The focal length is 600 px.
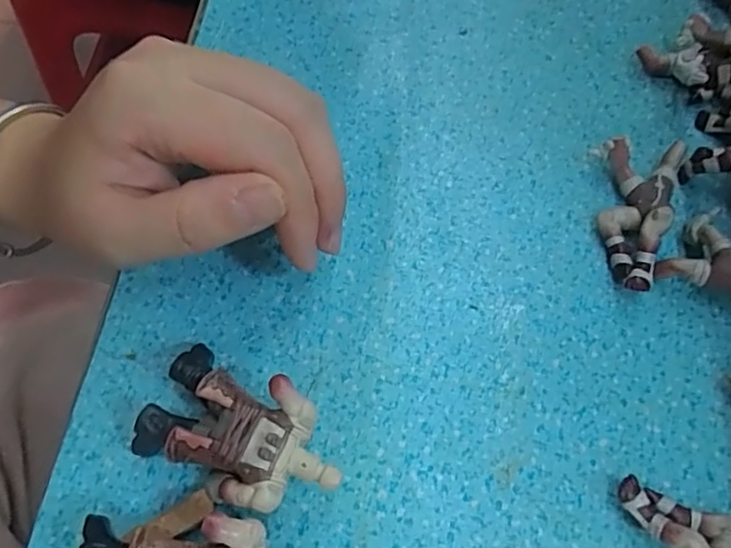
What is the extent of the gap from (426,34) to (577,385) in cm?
16.8

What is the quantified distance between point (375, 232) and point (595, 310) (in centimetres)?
8.4

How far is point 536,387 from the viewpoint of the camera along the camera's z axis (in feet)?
0.65

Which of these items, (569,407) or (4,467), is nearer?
(569,407)

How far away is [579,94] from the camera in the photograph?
0.843 ft

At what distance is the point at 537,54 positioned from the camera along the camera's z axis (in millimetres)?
268

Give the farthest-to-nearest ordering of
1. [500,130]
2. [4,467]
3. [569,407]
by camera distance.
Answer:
1. [4,467]
2. [500,130]
3. [569,407]

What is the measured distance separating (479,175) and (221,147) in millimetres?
111

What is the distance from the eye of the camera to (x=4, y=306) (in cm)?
38.4

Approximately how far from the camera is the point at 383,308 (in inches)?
8.38

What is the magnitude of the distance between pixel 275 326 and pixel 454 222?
78mm

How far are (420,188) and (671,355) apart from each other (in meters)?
0.11

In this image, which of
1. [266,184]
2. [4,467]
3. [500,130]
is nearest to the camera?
[266,184]

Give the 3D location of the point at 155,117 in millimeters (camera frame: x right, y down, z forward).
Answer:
(-58, -43, 166)

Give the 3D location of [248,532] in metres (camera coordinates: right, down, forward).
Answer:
(-0.031, 0.069, 0.161)

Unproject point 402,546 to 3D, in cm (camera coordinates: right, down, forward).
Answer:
(1.1, 8.0, 17.7)

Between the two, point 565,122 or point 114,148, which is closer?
point 114,148

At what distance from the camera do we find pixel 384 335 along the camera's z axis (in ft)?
0.68

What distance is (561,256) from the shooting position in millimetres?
221

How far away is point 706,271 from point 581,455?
7.5 centimetres

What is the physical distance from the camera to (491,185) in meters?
0.24

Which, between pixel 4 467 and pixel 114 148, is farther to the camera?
pixel 4 467

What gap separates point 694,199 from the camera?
0.23m
